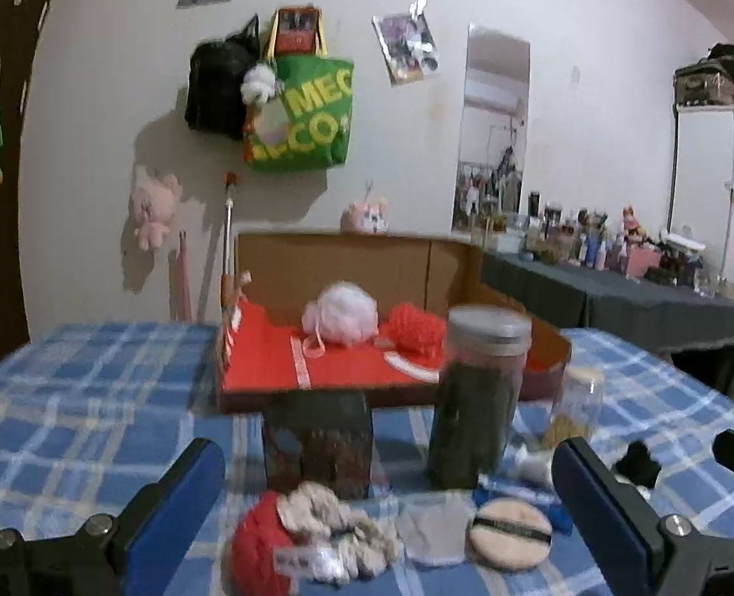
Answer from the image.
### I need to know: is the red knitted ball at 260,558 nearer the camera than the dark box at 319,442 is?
yes

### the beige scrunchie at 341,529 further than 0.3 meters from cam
no

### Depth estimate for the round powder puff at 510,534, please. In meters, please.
0.200 meters

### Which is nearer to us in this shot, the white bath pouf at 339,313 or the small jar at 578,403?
the small jar

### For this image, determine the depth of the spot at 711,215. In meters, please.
1.389 meters

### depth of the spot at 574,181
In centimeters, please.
154.4 centimeters

